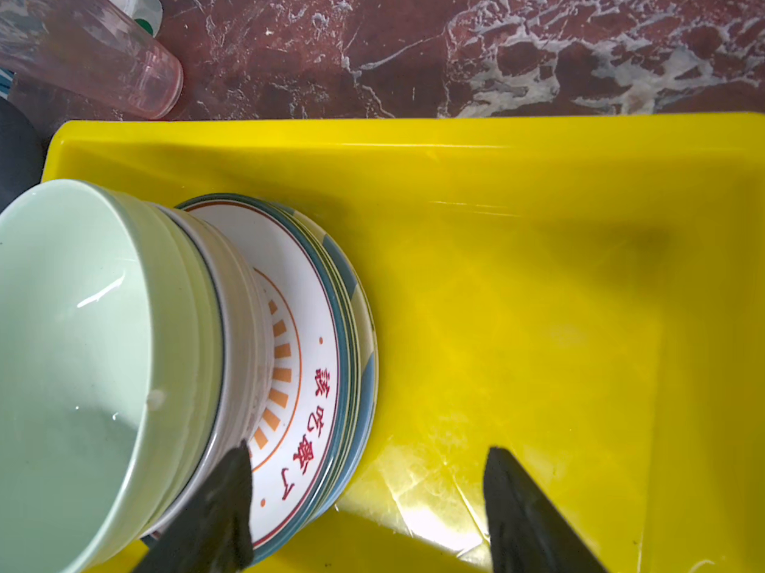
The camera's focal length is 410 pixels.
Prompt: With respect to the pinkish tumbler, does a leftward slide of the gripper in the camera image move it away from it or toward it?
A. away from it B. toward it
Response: B

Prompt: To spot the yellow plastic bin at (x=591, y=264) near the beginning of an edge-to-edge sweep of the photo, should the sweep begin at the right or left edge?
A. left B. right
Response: B

